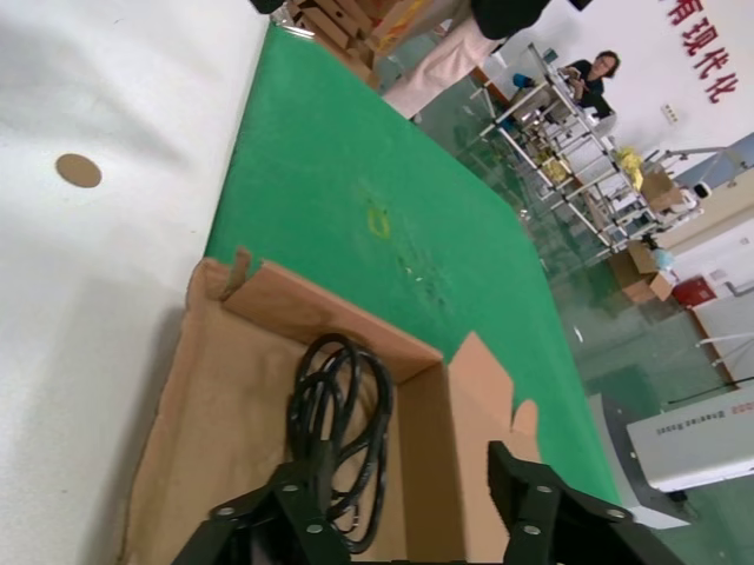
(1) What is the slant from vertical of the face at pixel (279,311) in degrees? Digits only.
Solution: 5
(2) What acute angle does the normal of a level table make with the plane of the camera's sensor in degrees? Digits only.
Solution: 35
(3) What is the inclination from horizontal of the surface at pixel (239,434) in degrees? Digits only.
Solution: 4
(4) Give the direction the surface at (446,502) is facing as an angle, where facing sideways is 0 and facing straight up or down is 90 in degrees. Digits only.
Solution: 6
